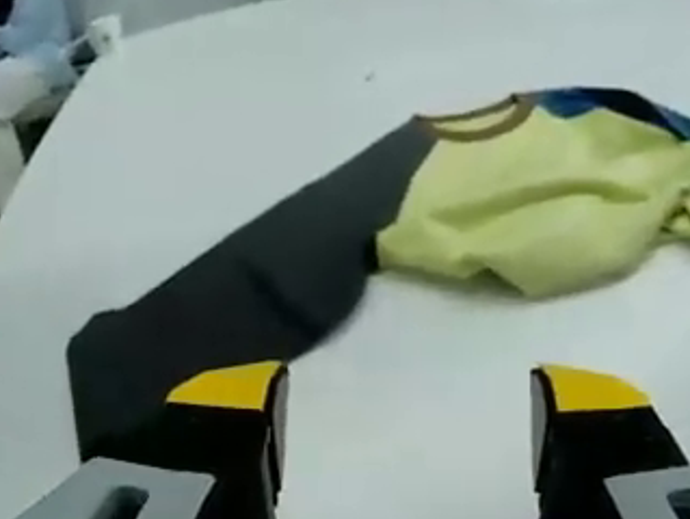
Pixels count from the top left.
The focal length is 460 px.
Depth comparison of the white table at (414, 59) and the garment at (565, 215): the farther is the white table.
In the real scene, the dark grey sleeve at (241, 288) and the person at (14, 59) are separated by 181.7 cm, point to point.
Measured from the camera, the person at (14, 59) is 136.7 cm away.
